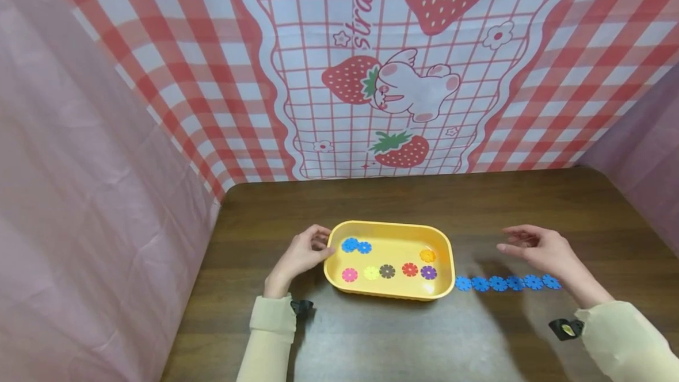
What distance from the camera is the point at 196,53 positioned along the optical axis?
472 mm

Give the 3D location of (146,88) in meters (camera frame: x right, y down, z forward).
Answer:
(-0.321, -0.190, 0.460)

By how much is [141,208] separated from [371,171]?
514mm

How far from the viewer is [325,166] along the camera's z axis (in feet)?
2.40

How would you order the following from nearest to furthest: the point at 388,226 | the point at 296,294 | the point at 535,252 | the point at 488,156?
the point at 535,252
the point at 296,294
the point at 388,226
the point at 488,156

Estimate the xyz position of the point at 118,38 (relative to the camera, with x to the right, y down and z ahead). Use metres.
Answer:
(-0.326, -0.250, 0.409)

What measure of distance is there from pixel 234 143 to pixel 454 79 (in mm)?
489

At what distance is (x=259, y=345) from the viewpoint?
0.44 meters

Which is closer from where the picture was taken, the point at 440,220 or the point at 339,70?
the point at 339,70

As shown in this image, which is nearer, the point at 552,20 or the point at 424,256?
the point at 552,20

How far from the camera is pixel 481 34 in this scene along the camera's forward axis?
440 millimetres

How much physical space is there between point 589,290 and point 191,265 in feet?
2.23

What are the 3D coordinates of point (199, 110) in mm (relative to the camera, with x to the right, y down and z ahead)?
(-286, -182, 567)

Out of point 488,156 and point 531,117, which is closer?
point 531,117

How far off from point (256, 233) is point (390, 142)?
0.40m

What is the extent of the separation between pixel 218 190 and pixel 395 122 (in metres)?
0.48

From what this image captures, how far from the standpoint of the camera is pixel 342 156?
693 millimetres

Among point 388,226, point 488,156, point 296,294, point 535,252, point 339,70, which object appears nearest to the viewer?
point 535,252

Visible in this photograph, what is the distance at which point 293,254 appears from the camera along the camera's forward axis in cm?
50.8

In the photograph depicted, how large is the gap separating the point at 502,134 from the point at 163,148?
0.71m

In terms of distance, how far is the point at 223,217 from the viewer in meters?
0.71

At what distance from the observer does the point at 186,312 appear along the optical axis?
1.807ft

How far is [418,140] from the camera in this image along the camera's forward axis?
0.64 meters
